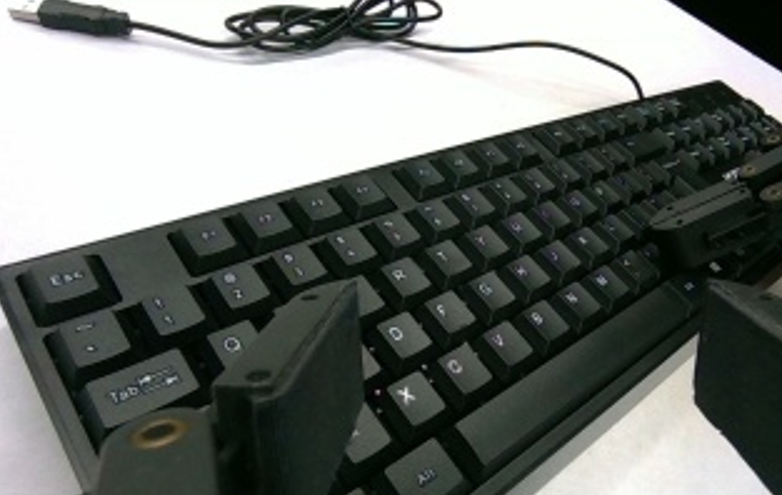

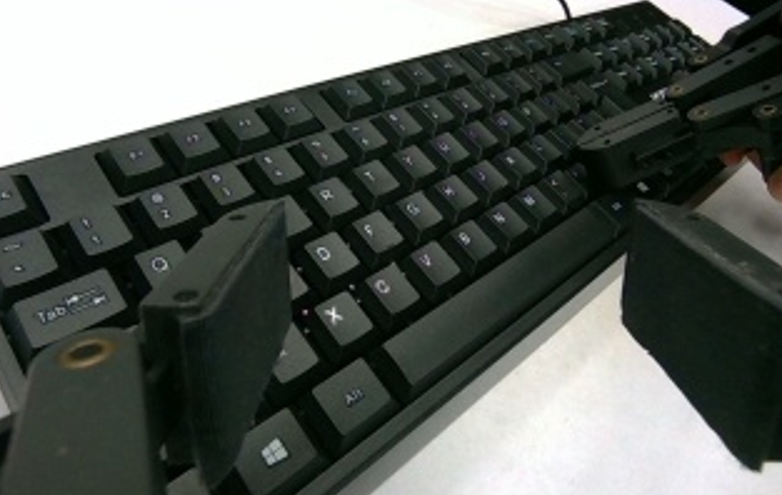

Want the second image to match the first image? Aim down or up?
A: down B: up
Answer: B
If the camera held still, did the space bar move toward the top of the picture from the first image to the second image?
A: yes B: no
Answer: A
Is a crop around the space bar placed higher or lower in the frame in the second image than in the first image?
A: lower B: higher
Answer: B
